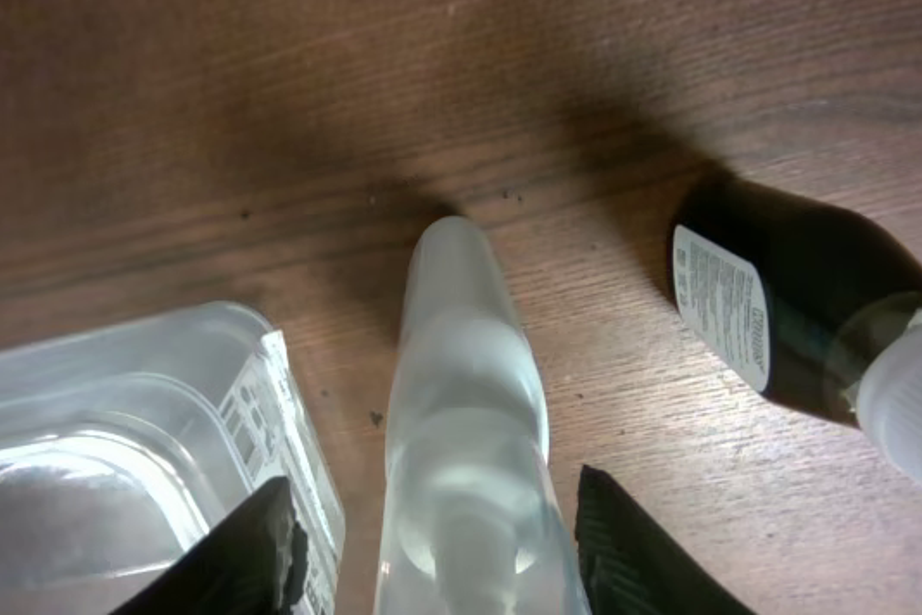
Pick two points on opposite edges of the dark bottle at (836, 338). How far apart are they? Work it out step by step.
Physical size ~ 4.2 cm
Edge pixels: (796, 409), (894, 240)
Size in the image = sqrt((894 - 796)**2 + (409 - 240)**2) = 195 px
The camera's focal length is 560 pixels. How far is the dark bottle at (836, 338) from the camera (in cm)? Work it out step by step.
Distance = focal length * physical size / size in the image = 560 * 4.2 / 195 = 12.1 cm
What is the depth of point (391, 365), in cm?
20.8
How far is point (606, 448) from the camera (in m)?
0.218
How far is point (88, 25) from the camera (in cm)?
17.1
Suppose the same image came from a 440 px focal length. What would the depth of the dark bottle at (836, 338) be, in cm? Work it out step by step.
Distance = focal length * physical size / size in the image = 440 * 4.2 / 195 = 9.5 cm
